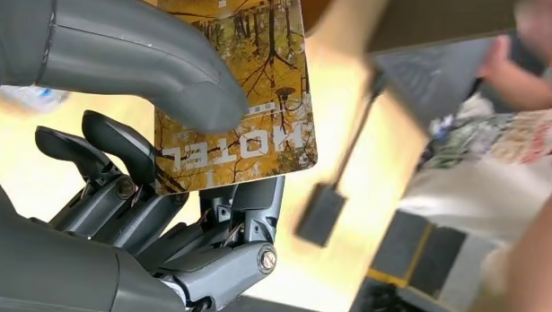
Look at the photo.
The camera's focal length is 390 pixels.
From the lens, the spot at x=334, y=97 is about 17.3 in away.
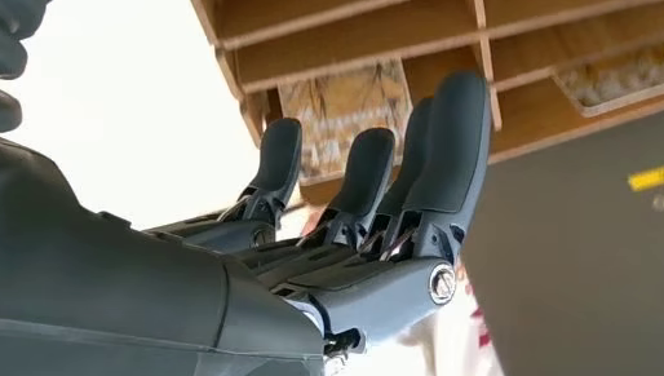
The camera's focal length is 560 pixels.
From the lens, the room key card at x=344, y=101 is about 9.1 in away.
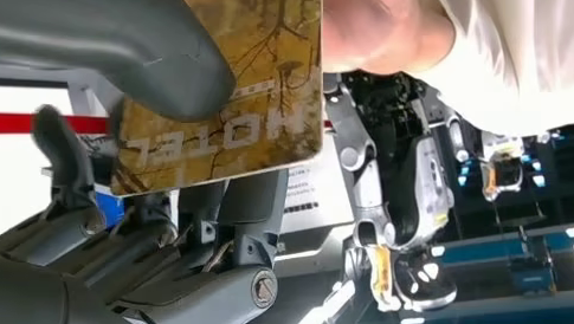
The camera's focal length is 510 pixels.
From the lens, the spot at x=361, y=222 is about 71.0 in away.
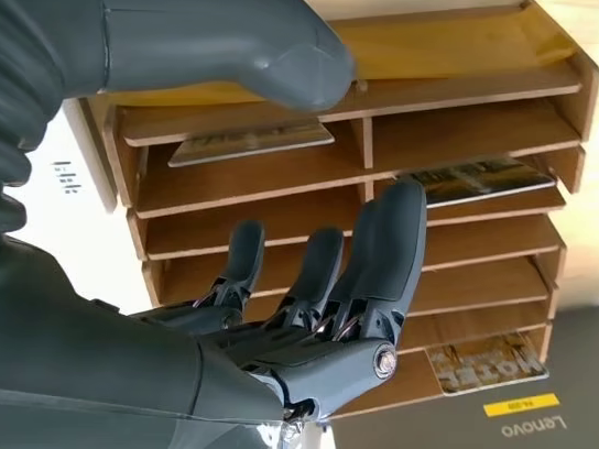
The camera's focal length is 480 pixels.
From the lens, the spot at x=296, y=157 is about 8.3 in away.
